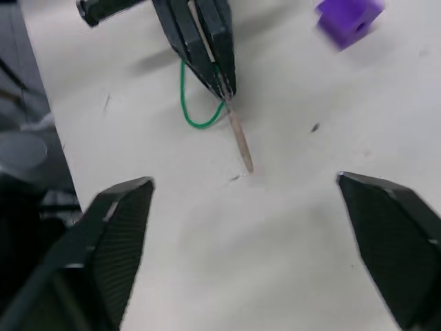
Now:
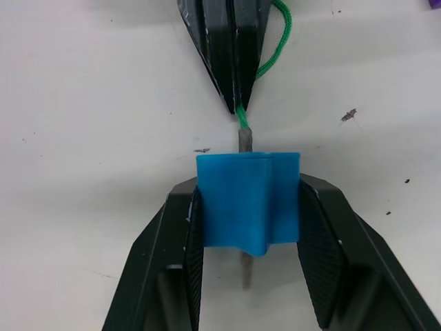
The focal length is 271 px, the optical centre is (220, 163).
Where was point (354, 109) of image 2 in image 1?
[317, 122]
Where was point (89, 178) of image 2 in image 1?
[179, 213]
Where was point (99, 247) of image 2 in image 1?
[197, 251]
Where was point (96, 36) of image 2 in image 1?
[158, 135]
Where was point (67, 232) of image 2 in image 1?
[176, 248]
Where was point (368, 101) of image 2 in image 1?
[324, 114]
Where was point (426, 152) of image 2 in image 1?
[371, 131]
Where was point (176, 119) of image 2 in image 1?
[217, 164]
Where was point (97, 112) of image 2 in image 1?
[172, 175]
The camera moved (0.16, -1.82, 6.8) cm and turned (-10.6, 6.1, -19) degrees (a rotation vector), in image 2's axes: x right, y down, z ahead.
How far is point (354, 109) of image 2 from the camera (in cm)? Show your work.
In image 1: (317, 122)
Lens distortion: small
Without the rotation = (317, 122) rotated by (10.6, -6.1, 19) degrees = (305, 102)
Shift in x = 305 - 354 = -49 px
Pixels from centre = 305 - 220 = 85 px
Depth = (focal length · move right - pixels from centre · move ahead) / shift = (271 · 0.16 - 85 · 6.8) / (-49) = (43.36 - 578) / (-49) = -534.64 / (-49) = 10.9 cm
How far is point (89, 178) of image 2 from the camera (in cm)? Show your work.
In image 1: (179, 213)
Lens distortion: small
Without the rotation = (179, 213) rotated by (10.6, -6.1, 19) degrees = (144, 143)
Shift in x = 144 - 89 = 55 px
Pixels from centre = 144 - 220 = -76 px
Depth = (focal length · move right - pixels from centre · move ahead) / shift = (271 · 0.16 - (-76) · 6.8) / 55 = (43.36 - (-516.8)) / 55 = 560.16 / 55 = 10.2 cm
